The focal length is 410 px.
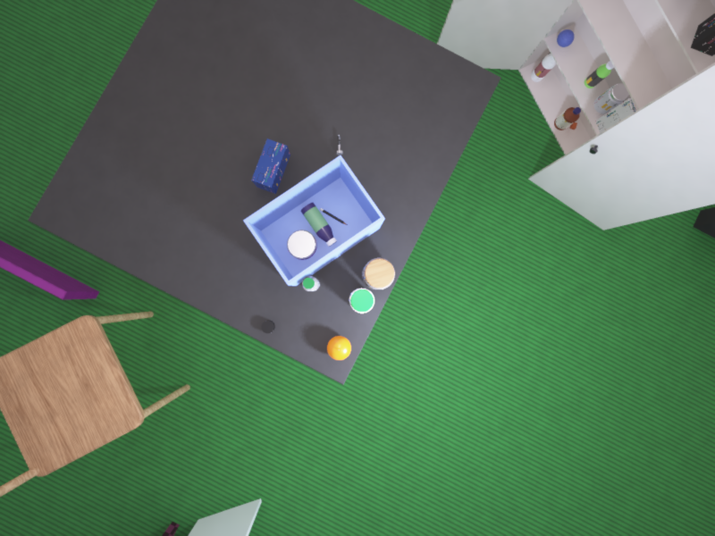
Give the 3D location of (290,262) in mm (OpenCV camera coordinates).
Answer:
(-198, -17, 1201)

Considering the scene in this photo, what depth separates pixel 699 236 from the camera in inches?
79.03

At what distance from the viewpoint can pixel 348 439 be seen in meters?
1.897

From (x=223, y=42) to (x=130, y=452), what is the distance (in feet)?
5.792

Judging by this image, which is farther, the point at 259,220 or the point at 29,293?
the point at 29,293

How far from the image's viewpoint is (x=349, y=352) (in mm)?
1148

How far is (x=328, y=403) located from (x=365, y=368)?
0.234 m

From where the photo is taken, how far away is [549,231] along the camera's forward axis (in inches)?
78.12

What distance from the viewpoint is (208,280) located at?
1.193m

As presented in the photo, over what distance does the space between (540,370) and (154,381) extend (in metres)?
1.809

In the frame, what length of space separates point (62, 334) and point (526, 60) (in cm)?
226.4

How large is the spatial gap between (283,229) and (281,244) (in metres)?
0.045

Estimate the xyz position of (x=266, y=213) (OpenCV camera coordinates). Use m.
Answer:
(-0.241, -0.144, 1.085)

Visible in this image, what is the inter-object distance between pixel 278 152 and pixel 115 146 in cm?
49.8

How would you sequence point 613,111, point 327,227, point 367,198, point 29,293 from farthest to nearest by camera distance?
1. point 29,293
2. point 613,111
3. point 327,227
4. point 367,198

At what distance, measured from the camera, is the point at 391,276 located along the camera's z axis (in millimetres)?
1088

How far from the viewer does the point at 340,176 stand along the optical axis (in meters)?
1.202

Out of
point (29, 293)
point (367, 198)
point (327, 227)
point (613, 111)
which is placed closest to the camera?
point (367, 198)

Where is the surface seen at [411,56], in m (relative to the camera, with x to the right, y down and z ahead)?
(0.166, -0.648, 1.252)

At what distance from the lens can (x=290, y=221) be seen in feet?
3.962

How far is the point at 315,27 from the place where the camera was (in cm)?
124.7

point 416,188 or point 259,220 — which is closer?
point 259,220
